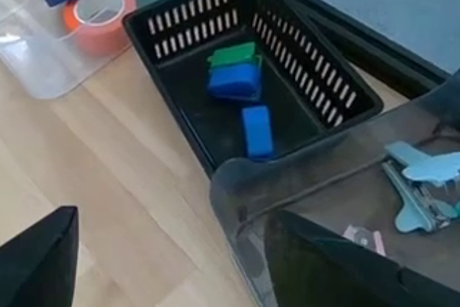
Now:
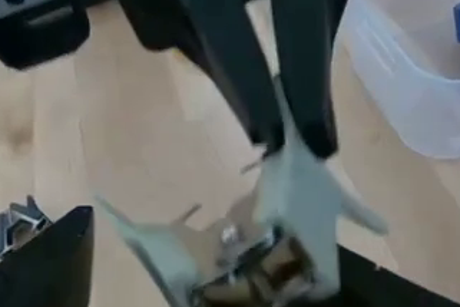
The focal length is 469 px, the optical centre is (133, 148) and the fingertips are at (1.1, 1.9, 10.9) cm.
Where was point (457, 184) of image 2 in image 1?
[68, 114]
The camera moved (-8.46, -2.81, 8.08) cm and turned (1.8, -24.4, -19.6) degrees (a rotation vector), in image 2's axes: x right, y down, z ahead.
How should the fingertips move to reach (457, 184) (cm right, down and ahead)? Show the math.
Same point in image 1: (68, 114)
Lens distortion: small
Corrected for the turn = (68, 114) rotated by (-1.8, 24.4, 19.6) degrees = (281, 142)
Parallax in x = 281 - 457 = -176 px
Pixels from centre = 281 - 133 = 148 px
Depth = (focal length * move right - pixels from centre * move ahead) / parallax = (469 * (-8.46) - 148 * 8.08) / (-176) = (-3967.74 - 1195.84) / (-176) = -5163.58 / (-176) = 29.3 cm
Right of the camera: about 20.5 cm
Down from the camera: about 2.3 cm
From the fingertips = (right, down, depth) - fingertips = (20.5, 2.3, 29.3) - (1.1, 1.9, 10.9) = (19.4, 0.4, 18.4) cm
Between the fingers? no
